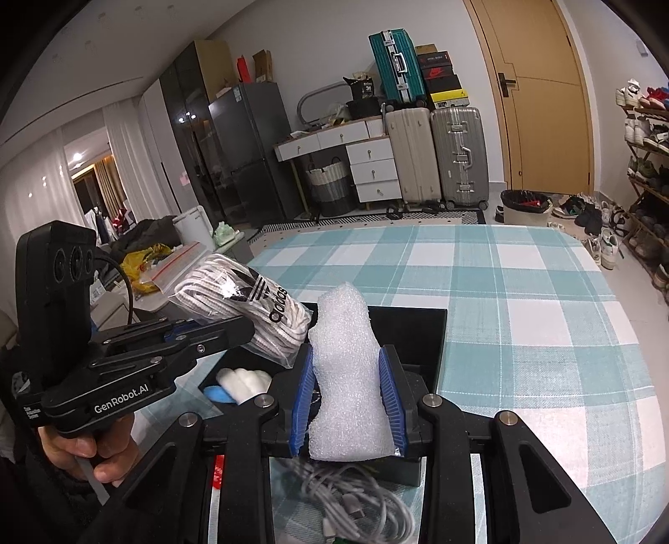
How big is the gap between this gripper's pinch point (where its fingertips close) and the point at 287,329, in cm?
6.0

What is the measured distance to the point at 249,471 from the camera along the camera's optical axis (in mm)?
49

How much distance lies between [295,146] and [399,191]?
906 mm

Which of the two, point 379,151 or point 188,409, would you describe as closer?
point 188,409

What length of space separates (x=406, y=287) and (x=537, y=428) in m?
0.244

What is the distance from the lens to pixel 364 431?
0.310ft

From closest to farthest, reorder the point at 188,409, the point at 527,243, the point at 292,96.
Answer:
the point at 188,409 → the point at 527,243 → the point at 292,96

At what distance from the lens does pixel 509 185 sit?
1.756 meters

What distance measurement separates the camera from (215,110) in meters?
1.733

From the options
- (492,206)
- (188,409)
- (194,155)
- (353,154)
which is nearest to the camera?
(188,409)

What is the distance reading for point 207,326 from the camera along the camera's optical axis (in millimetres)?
139

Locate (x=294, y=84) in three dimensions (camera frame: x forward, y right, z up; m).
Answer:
(1.800, -0.493, 1.924)

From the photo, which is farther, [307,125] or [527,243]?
[307,125]

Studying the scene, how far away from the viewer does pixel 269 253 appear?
570 millimetres

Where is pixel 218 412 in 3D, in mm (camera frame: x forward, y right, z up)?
(233, -141, -134)

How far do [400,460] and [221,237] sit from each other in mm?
1155

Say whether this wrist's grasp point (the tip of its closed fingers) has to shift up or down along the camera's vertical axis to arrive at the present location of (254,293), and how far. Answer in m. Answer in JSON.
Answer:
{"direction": "up", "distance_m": 0.034}

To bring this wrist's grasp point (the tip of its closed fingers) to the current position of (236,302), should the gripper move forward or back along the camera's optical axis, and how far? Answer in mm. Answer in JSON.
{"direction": "forward", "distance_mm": 23}

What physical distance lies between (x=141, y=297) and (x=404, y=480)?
1.196 m

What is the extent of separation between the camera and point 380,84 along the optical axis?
142.0cm

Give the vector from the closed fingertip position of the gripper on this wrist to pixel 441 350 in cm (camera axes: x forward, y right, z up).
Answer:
(2.7, 6.0, -0.2)

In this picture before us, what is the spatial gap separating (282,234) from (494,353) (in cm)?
205.1

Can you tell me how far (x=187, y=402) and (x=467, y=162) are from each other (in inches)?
70.98

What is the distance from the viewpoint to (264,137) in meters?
1.871

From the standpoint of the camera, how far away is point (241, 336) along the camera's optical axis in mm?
154

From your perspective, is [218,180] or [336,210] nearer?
[336,210]

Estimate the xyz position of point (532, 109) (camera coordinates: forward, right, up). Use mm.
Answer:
(1250, 1479, 1440)
